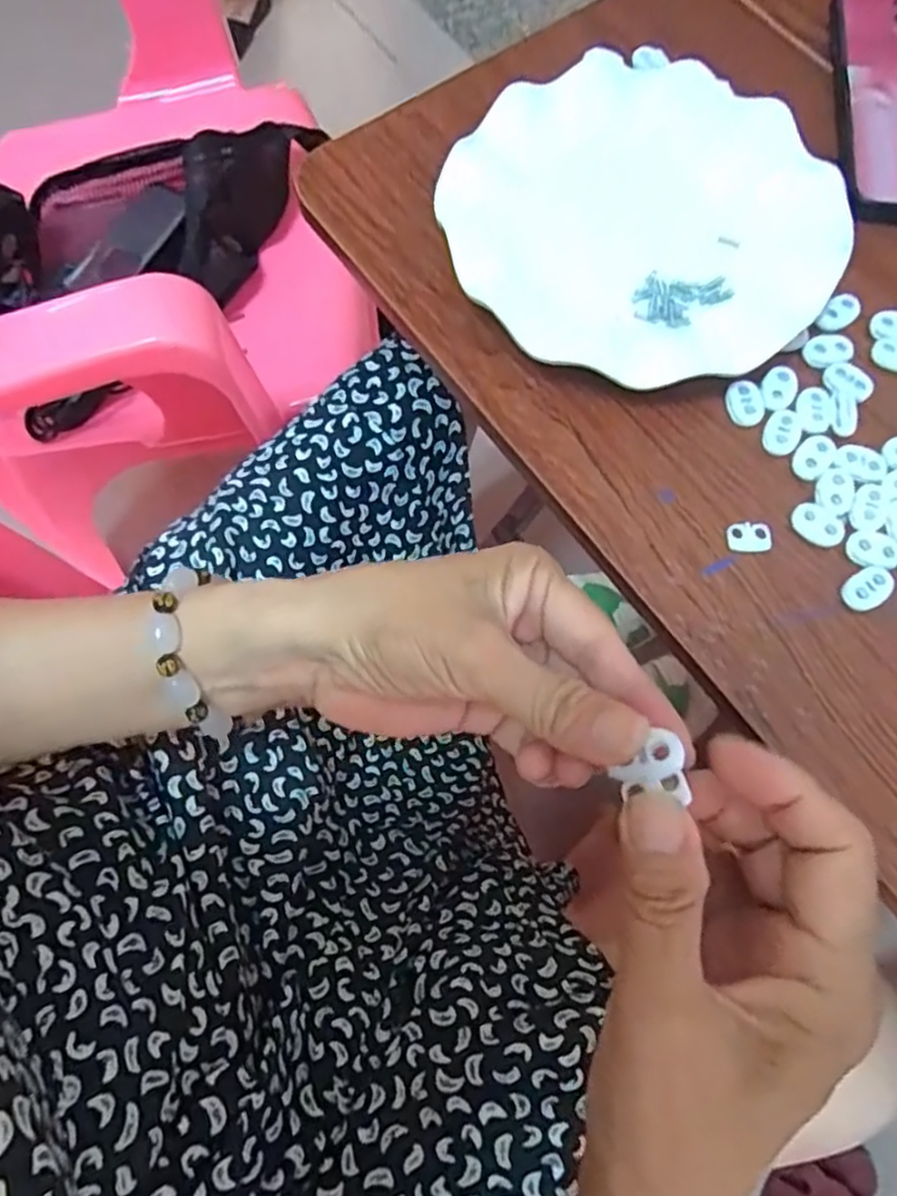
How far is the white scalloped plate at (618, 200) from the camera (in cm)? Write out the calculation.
Edge pixels: (433, 213), (853, 215)
Actual span ≈ 20.7 cm
Span in the image = √((853 − 433)² + (215 − 213)²) = 420 px
Focal length ≈ 710 px
Distance = focal length × actual span ÷ span in the image = 710 × 20.7 ÷ 420 = 35.0 cm
